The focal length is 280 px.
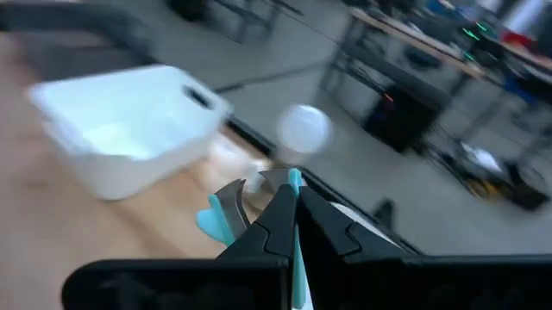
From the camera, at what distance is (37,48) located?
0.47m

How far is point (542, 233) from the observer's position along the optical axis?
2248 mm

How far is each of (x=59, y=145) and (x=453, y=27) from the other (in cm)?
330.7

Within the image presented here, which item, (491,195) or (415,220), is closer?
(415,220)

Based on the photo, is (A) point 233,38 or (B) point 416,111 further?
(A) point 233,38

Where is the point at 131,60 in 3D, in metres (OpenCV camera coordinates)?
(-0.263, -0.174, 0.514)

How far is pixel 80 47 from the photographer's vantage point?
51.7cm

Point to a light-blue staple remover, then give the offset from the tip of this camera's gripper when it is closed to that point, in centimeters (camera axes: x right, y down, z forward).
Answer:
[216,219], offset (-8.1, 6.1, 23.7)

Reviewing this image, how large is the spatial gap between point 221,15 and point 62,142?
386.4cm

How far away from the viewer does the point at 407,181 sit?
7.156 feet

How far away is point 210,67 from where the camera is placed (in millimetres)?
2580

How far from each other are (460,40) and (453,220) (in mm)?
1795

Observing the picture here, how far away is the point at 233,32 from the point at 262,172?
11.510ft

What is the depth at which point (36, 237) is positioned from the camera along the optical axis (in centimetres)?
27.0

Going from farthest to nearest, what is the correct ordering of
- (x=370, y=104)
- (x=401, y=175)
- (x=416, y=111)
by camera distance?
(x=370, y=104), (x=416, y=111), (x=401, y=175)

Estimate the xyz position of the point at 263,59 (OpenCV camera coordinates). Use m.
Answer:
(-0.118, -1.063, 3.127)

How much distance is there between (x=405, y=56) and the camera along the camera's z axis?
116.00 inches

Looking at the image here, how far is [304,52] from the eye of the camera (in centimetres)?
375.4
